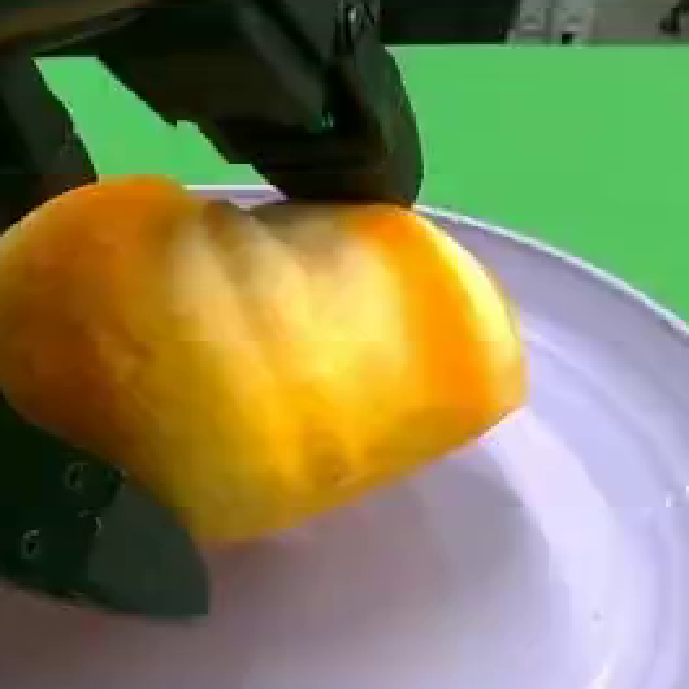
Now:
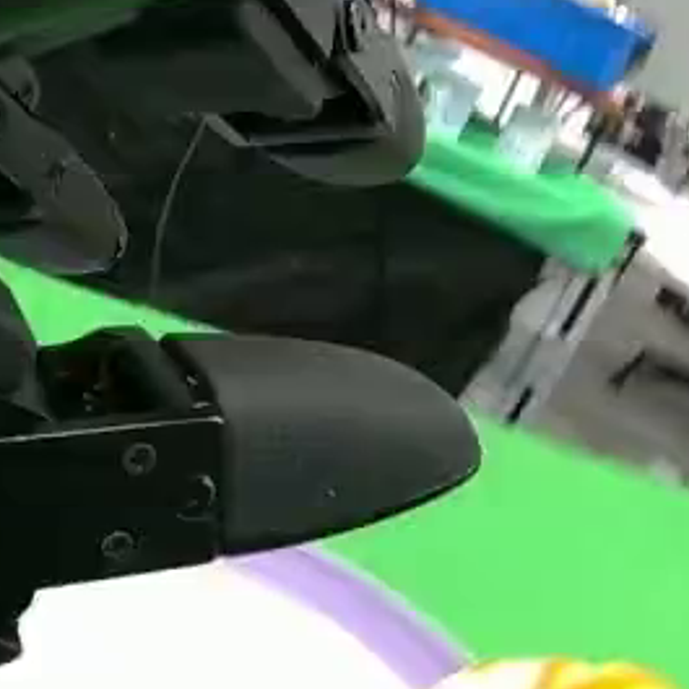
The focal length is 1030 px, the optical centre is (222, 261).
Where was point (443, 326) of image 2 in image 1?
[459, 2]
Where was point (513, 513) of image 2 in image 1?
[558, 119]
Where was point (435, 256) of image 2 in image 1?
out of view
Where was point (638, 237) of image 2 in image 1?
out of view
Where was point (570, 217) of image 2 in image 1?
out of view
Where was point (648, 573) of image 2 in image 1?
out of view
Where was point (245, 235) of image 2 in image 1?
out of view
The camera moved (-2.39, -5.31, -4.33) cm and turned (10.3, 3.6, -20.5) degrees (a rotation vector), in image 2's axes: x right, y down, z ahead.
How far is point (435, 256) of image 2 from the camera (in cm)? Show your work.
Same point in image 1: out of view, so can't triangulate
Depth by eye ≈ 99.5 cm
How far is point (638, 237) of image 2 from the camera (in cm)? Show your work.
Same point in image 1: out of view, so can't triangulate
Depth by eye ≈ 99.9 cm
